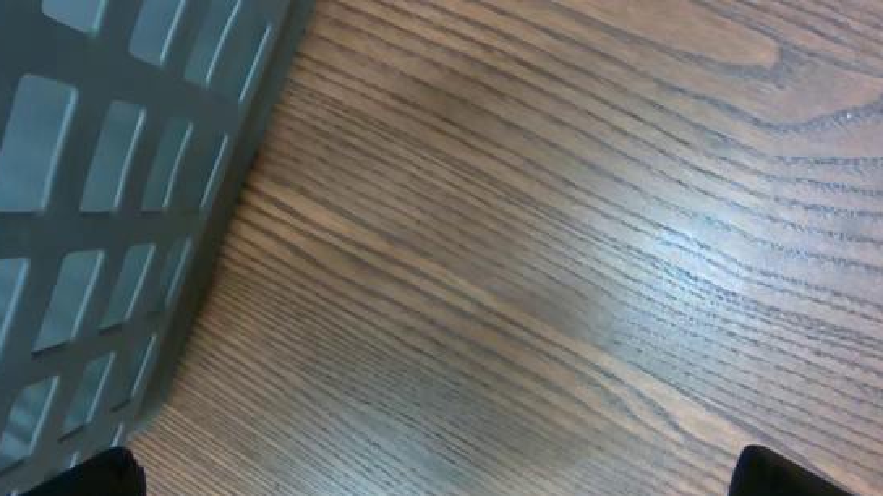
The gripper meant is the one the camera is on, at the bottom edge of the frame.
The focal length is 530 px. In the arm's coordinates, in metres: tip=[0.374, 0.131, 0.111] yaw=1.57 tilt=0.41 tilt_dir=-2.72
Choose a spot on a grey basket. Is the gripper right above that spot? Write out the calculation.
Grey basket: at (86, 104)
Going straight down, the gripper lands at: (472, 352)
Error right in the picture ≈ -0.083 m
Error up in the picture ≈ 0.075 m
Picture right, in the arm's axes = (cos(yaw), sin(yaw)) = (cos(1.57), sin(1.57)) = (0.001, 1.000)
Picture up, in the arm's axes = (-sin(yaw), cos(yaw)) = (-1.000, 0.001)
Move = error right × picture right + error up × picture up = -0.083 × (0.001, 1.000) + 0.075 × (-1.000, 0.001) = (-0.075, -0.083) m
Goal = tip + move = (0.374, 0.131) + (-0.075, -0.083) = (0.299, 0.048) m
Distance to move = √((-0.075)² + (-0.083)²) = 0.112 m
Lined up (within 0.02 m)? 0.112 ≥ 0.02, so no
